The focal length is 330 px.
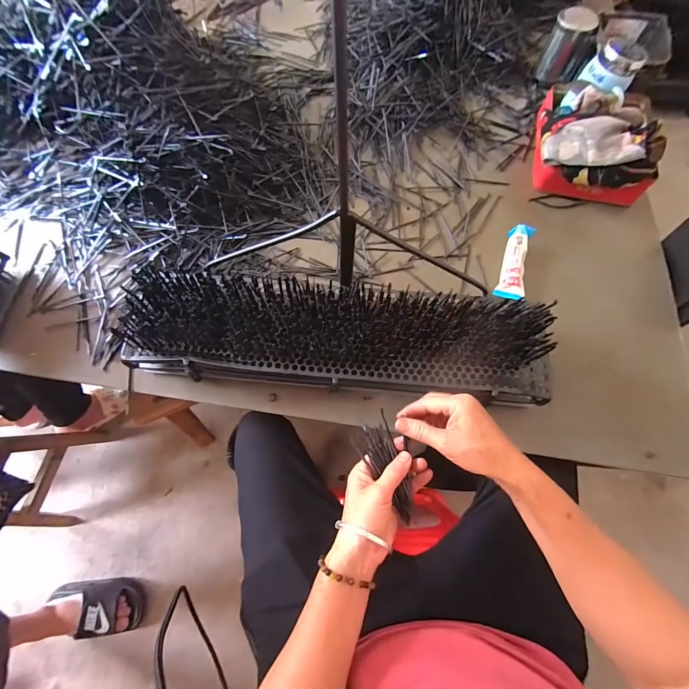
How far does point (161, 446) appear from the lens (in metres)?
1.021

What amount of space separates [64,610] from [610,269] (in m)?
1.435

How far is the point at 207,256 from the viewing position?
598 millimetres

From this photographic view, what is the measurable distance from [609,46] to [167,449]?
1407 mm

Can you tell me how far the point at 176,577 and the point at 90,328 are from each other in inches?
30.45

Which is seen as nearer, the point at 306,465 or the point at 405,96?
the point at 306,465

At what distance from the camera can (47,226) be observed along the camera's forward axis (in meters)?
0.627

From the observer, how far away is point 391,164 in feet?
2.197

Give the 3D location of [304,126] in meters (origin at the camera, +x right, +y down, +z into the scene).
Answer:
(-0.090, -0.493, 0.735)

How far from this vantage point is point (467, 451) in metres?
0.327

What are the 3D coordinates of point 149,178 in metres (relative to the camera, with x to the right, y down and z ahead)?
(-0.345, -0.293, 0.575)

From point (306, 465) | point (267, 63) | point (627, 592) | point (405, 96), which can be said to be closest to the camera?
point (627, 592)

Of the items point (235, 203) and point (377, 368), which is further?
point (235, 203)

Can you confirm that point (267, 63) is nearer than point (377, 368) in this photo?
No

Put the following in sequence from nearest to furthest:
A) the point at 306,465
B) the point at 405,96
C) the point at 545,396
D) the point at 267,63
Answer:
the point at 545,396 → the point at 306,465 → the point at 405,96 → the point at 267,63

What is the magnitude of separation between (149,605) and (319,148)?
123.5 centimetres

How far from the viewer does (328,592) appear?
0.317 m

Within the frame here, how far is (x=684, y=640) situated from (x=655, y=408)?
358 millimetres

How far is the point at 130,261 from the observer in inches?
23.29

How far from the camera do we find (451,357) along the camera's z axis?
44.5 cm

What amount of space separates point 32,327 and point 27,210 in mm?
262

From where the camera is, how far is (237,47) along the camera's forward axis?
2.684 ft

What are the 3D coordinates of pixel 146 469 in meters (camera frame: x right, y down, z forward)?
(-0.614, 0.387, 1.007)
